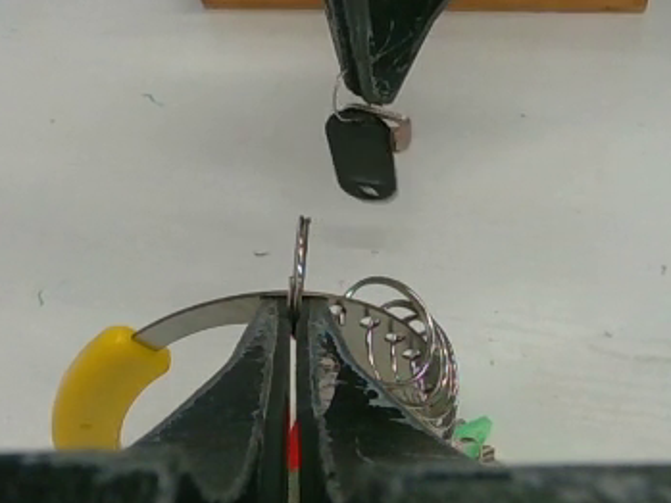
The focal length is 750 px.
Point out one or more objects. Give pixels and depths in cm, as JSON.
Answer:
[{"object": "black key", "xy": [362, 152], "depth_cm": 24.2}]

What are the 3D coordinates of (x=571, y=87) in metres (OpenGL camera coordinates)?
(0.118, 0.083, -0.377)

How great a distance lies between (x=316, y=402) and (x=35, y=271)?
0.945 ft

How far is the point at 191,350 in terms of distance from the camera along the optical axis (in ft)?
1.016

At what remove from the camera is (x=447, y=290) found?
1.022ft

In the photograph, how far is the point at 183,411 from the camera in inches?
3.58

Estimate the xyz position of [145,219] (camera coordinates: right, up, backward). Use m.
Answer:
(-0.092, 0.015, -0.358)

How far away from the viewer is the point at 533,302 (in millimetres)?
303

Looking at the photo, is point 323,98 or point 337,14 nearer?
point 337,14

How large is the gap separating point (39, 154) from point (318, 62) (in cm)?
16.1

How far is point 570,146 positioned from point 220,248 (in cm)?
16.9

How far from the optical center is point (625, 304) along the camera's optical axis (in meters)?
0.297

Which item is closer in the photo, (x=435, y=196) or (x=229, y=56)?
(x=435, y=196)

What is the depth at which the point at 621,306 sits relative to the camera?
0.297 m

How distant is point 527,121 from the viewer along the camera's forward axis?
36.6 centimetres

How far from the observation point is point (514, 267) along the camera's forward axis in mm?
314

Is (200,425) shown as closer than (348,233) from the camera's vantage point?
Yes

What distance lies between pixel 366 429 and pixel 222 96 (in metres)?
0.346
